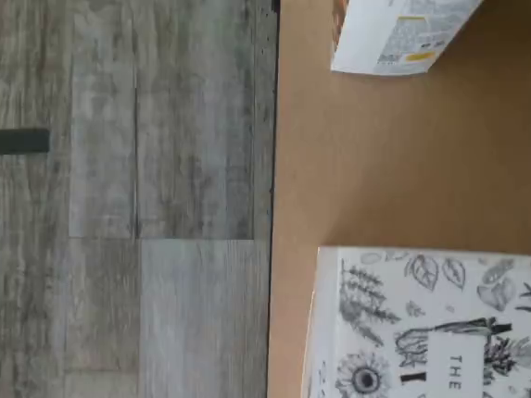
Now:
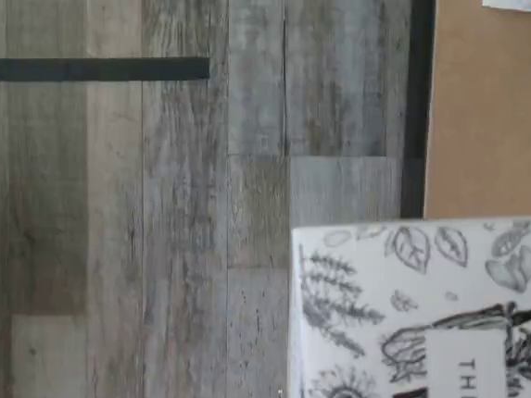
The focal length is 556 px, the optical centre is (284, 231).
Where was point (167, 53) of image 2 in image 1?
[3, 124]
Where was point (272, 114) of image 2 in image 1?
[122, 191]
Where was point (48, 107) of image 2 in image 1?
out of view
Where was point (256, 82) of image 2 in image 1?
[103, 156]
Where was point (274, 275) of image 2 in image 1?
[121, 381]
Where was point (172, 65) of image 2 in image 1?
[8, 137]
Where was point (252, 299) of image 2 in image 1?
out of view
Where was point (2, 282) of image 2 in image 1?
out of view
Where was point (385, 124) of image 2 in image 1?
[252, 202]
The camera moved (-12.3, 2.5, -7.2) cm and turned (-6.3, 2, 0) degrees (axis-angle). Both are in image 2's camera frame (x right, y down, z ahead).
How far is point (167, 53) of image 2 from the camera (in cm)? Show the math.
In image 1: (3, 124)
Lens distortion: small
Corrected for the turn = (3, 124) rotated by (6.3, -2, 0) degrees = (-30, 56)
Shift in x = -30 - 167 = -197 px
Pixels from centre = -30 - 284 = -314 px
Depth = (focal length * move right - pixels from centre * move ahead) / shift = (556 * (-12.3) - (-314) * (-7.2)) / (-197) = (-6838.8 - 2260.8) / (-197) = -9099.6 / (-197) = 46.2 cm
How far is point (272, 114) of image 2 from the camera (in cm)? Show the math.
In image 1: (122, 191)
Lens distortion: small
Corrected for the turn = (122, 191) rotated by (6.3, -2, 0) degrees = (98, 128)
Shift in x = 98 - 272 = -174 px
Pixels from centre = 98 - 284 = -186 px
Depth = (focal length * move right - pixels from centre * move ahead) / shift = (556 * (-12.3) - (-186) * (-7.2)) / (-174) = (-6838.8 - 1339.2) / (-174) = -8178 / (-174) = 47.0 cm
